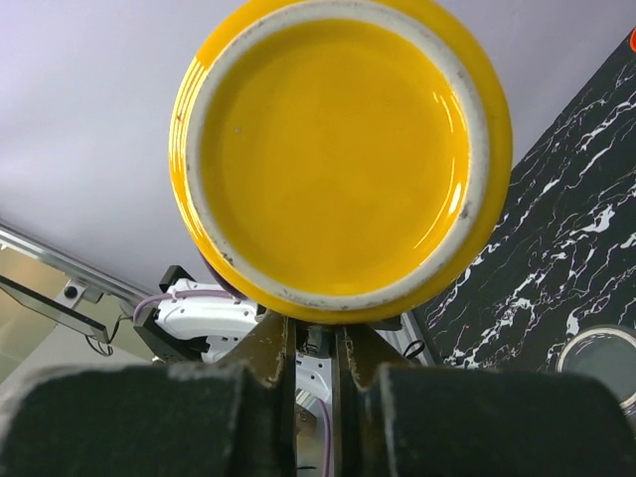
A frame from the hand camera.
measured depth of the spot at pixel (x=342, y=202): 9 cm
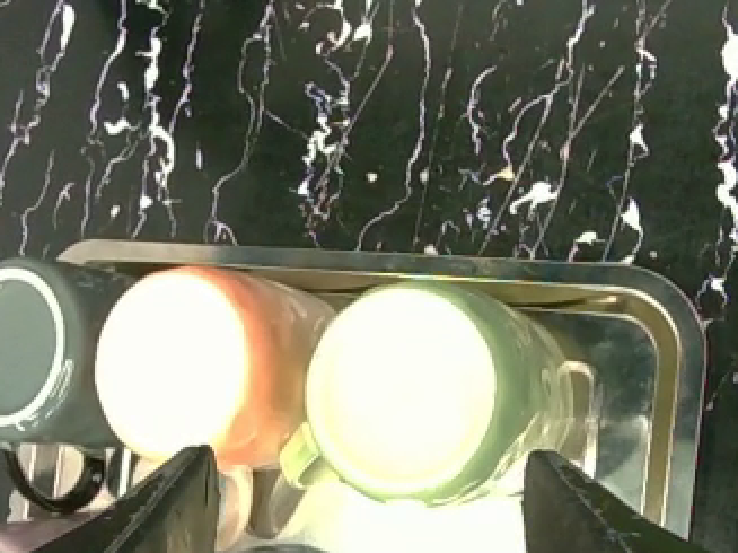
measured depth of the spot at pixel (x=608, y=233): 38 cm
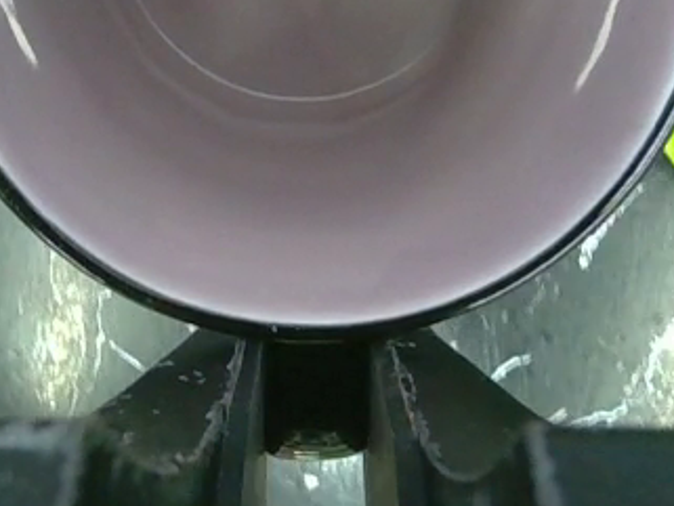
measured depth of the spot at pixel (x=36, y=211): 9 cm
